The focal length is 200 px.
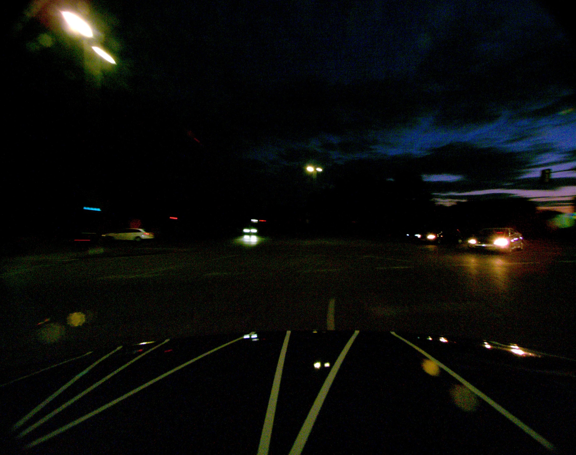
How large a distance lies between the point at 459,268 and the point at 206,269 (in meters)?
10.2

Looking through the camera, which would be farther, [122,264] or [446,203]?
[446,203]

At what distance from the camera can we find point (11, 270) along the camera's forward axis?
772cm

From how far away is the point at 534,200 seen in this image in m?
42.0

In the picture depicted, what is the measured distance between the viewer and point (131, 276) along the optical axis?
6.88 meters

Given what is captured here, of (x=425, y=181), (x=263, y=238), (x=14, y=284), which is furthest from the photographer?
(x=425, y=181)

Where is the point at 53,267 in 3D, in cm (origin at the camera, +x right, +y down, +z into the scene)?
(-979, 156, 838)

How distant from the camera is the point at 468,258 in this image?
10476 mm

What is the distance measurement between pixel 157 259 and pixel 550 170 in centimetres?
3225

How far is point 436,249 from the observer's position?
48.1 ft

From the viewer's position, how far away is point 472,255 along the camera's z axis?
1161 centimetres

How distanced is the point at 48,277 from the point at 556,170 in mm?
33833

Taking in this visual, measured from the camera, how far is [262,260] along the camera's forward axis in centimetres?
1015

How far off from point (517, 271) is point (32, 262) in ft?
66.9

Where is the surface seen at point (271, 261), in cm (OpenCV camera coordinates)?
(-85, 156, 1000)

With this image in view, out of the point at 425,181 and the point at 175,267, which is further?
the point at 425,181

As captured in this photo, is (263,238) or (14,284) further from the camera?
(263,238)

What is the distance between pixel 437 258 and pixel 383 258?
3.00 metres

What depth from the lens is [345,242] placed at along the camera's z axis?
2143 centimetres

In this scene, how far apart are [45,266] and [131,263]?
3153 mm

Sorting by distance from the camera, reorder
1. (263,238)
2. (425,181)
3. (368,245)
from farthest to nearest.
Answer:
(425,181) > (263,238) > (368,245)

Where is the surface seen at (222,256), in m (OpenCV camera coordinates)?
(-3.77, 1.52, 11.37)

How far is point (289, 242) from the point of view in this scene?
21.3 meters
